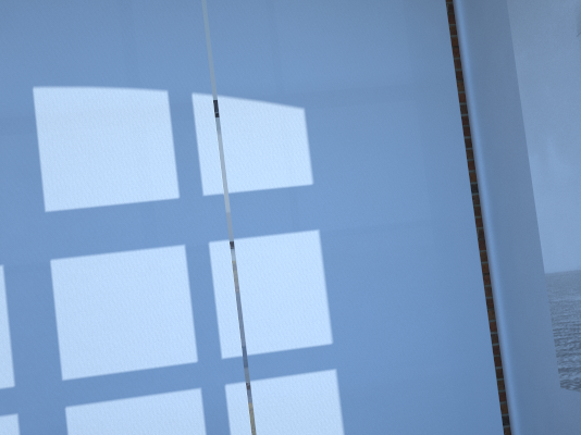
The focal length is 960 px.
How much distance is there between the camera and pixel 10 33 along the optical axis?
513 centimetres

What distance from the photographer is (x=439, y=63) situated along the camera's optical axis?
542 centimetres

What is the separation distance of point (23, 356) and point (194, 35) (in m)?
1.91

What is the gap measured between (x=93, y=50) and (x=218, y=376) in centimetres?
185

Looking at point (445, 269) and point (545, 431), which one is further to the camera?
point (445, 269)

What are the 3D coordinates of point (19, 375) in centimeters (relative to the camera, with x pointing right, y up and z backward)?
(-137, -80, -497)

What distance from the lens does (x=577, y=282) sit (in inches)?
168

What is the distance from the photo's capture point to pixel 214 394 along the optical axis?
16.7ft

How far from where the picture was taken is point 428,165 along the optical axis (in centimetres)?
536

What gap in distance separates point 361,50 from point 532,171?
128cm

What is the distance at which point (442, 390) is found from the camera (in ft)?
17.2

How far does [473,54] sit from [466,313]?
1435 millimetres

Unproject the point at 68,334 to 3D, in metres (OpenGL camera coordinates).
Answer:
(-1.14, -0.60, -5.02)

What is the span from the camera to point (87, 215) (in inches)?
200

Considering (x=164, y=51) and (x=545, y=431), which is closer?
(x=545, y=431)

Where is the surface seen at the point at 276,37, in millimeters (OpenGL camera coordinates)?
(-73, 990, -5314)

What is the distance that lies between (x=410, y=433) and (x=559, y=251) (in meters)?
1.41

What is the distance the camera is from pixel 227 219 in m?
5.74

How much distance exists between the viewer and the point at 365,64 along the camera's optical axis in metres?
5.36

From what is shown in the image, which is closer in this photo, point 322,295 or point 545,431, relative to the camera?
point 545,431

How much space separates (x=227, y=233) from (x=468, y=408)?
163 centimetres
